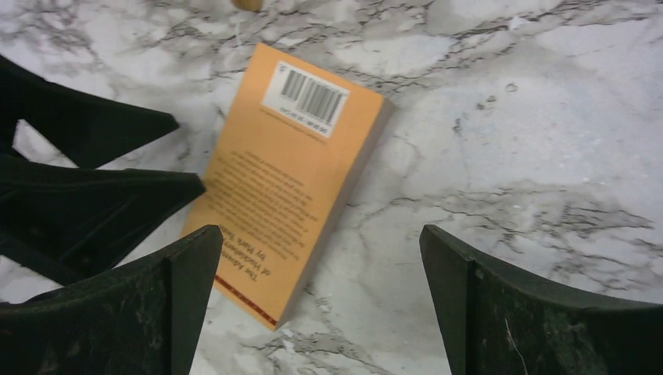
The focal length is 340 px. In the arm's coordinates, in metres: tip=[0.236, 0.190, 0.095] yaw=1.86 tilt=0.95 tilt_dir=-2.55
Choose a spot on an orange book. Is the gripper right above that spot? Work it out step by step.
Orange book: at (307, 119)
Where the gripper would land: (370, 217)
Gap right in the picture ≈ -0.034 m
Gap up in the picture ≈ 0.064 m
Picture right, in the arm's axes = (cos(yaw), sin(yaw)) = (cos(1.86), sin(1.86)) = (-0.285, 0.958)
Picture up, in the arm's axes = (-sin(yaw), cos(yaw)) = (-0.958, -0.285)
Move = gap right × picture right + gap up × picture up = -0.034 × (-0.285, 0.958) + 0.064 × (-0.958, -0.285) = (-0.052, -0.051) m
New position = tip + move = (0.236, 0.190) + (-0.052, -0.051) = (0.184, 0.139) m
Distance to move = √((-0.052)² + (-0.051)²) = 0.073 m
Lined up (within 0.02 m)? 0.073 ≥ 0.02, so no
